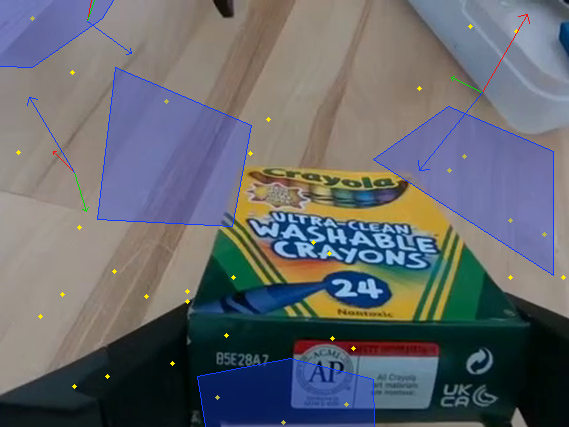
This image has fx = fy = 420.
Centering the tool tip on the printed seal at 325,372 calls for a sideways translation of 7 millimetres to the left.
